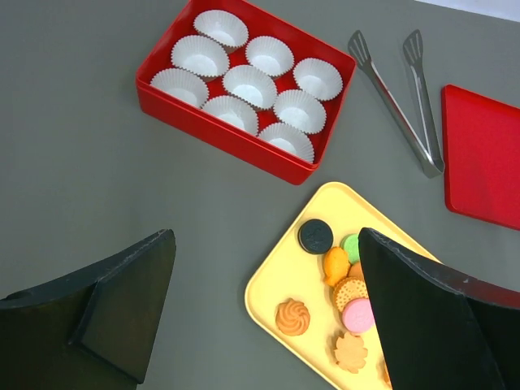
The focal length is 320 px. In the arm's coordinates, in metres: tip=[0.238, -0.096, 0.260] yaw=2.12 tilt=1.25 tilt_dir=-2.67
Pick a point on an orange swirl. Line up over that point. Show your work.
Orange swirl: at (293, 317)
Spot straight below the gripper: (215, 286)
Gap right in the picture ≈ 0.092 m
Gap up in the picture ≈ -0.034 m
Picture right, in the arm's axes = (cos(yaw), sin(yaw)) = (cos(2.12), sin(2.12)) = (-0.522, 0.853)
Picture up, in the arm's axes = (-sin(yaw), cos(yaw)) = (-0.853, -0.522)
Move = gap right * picture right + gap up * picture up = 0.092 * (-0.522, 0.853) + (-0.034) * (-0.853, -0.522) = (-0.019, 0.096) m
Goal = tip + move = (0.238, -0.096) + (-0.019, 0.096) = (0.219, 0.000) m
Distance to move = sqrt((-0.019)^2 + 0.096^2) = 0.098 m
Lined up to begin with (within 0.02 m)? 0.098 >= 0.02, so no
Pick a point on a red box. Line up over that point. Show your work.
Red box: at (190, 119)
Spot straight below the gripper: (215, 286)
Gap right in the picture ≈ -0.048 m
Gap up in the picture ≈ 0.194 m
Picture right, in the arm's axes = (cos(yaw), sin(yaw)) = (cos(2.12), sin(2.12)) = (-0.522, 0.853)
Picture up, in the arm's axes = (-sin(yaw), cos(yaw)) = (-0.853, -0.522)
Move = gap right * picture right + gap up * picture up = -0.048 * (-0.522, 0.853) + 0.194 * (-0.853, -0.522) = (-0.140, -0.142) m
Goal = tip + move = (0.238, -0.096) + (-0.140, -0.142) = (0.098, -0.238) m
Distance to move = sqrt((-0.140)^2 + (-0.142)^2) = 0.199 m
Lined up to begin with (within 0.02 m)? 0.199 >= 0.02, so no
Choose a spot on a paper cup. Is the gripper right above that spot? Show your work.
Paper cup: at (296, 109)
Spot straight below the gripper: (215, 286)
Gap right in the picture ≈ 0.100 m
Gap up in the picture ≈ 0.250 m
Picture right, in the arm's axes = (cos(yaw), sin(yaw)) = (cos(2.12), sin(2.12)) = (-0.522, 0.853)
Picture up, in the arm's axes = (-sin(yaw), cos(yaw)) = (-0.853, -0.522)
Move = gap right * picture right + gap up * picture up = 0.100 * (-0.522, 0.853) + 0.250 * (-0.853, -0.522) = (-0.265, -0.045) m
Goal = tip + move = (0.238, -0.096) + (-0.265, -0.045) = (-0.027, -0.141) m
Distance to move = sqrt((-0.265)^2 + (-0.045)^2) = 0.269 m
Lined up (within 0.02 m)? 0.269 >= 0.02, so no
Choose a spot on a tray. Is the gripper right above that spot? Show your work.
Tray: at (289, 274)
Spot straight below the gripper: (215, 286)
Gap right in the picture ≈ 0.091 m
Gap up in the picture ≈ 0.017 m
Picture right, in the arm's axes = (cos(yaw), sin(yaw)) = (cos(2.12), sin(2.12)) = (-0.522, 0.853)
Picture up, in the arm's axes = (-sin(yaw), cos(yaw)) = (-0.853, -0.522)
Move = gap right * picture right + gap up * picture up = 0.091 * (-0.522, 0.853) + 0.017 * (-0.853, -0.522) = (-0.062, 0.069) m
Goal = tip + move = (0.238, -0.096) + (-0.062, 0.069) = (0.176, -0.027) m
Distance to move = sqrt((-0.062)^2 + 0.069^2) = 0.093 m
Lined up (within 0.02 m)? 0.093 >= 0.02, so no
